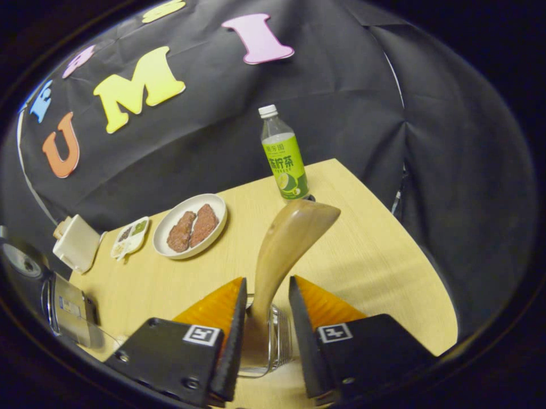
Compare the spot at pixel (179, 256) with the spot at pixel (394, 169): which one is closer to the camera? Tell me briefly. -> That's the spot at pixel (179, 256).
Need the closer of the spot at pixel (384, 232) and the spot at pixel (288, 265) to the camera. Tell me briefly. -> Looks like the spot at pixel (288, 265).
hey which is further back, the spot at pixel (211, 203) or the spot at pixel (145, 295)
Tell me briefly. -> The spot at pixel (211, 203) sits farther back.
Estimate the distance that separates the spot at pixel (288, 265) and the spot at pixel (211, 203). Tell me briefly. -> Looks like 36.3 cm.
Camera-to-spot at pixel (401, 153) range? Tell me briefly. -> Approximately 59.6 cm.
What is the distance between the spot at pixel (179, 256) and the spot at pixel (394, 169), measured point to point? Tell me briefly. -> Roughly 83.9 cm in a straight line.
